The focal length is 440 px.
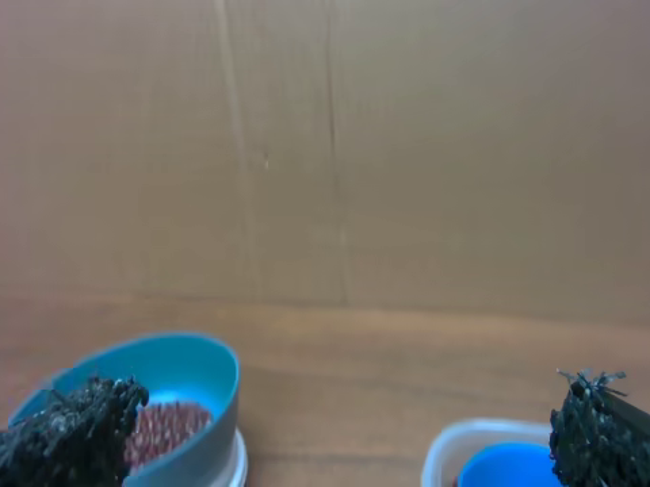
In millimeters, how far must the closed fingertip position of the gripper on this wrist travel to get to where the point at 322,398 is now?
394

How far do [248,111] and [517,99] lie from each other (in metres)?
0.34

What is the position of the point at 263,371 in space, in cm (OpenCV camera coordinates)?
(-7.2, 15.1, 52.6)

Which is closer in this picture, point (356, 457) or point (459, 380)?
point (356, 457)

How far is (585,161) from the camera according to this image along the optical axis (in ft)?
1.57

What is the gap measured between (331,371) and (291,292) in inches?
7.27

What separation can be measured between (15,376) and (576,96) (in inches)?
29.49

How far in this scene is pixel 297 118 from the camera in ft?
1.88

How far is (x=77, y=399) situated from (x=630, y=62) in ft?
1.80

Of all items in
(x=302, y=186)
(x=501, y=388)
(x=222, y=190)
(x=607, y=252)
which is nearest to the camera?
(x=501, y=388)

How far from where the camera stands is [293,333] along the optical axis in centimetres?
59.6

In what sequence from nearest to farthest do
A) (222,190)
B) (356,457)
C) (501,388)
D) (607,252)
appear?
(356,457)
(501,388)
(607,252)
(222,190)

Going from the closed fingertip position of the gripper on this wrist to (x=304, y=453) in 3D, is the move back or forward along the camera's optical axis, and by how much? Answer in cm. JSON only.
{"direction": "forward", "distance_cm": 30.7}

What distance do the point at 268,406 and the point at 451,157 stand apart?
1.163 ft

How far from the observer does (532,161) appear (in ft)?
1.64

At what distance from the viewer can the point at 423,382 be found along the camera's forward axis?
18.58 inches

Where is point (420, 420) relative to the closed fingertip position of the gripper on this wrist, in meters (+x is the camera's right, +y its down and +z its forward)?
(0.087, 0.137, 0.325)

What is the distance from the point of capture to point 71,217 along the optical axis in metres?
0.76

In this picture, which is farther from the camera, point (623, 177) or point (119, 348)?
point (623, 177)

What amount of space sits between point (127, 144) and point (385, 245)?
41.2 centimetres

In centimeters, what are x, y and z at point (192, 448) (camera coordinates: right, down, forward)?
(-8.6, 13.5, 29.4)

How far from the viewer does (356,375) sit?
1.628 ft

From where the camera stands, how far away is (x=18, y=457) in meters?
0.07

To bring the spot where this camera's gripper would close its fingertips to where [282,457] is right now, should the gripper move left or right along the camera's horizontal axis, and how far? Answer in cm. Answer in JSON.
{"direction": "left", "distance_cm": 4.4}

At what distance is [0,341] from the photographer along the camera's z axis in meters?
0.67

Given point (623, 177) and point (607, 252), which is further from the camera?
point (607, 252)

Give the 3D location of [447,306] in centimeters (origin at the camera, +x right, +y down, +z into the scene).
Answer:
(16.9, 8.7, 59.7)
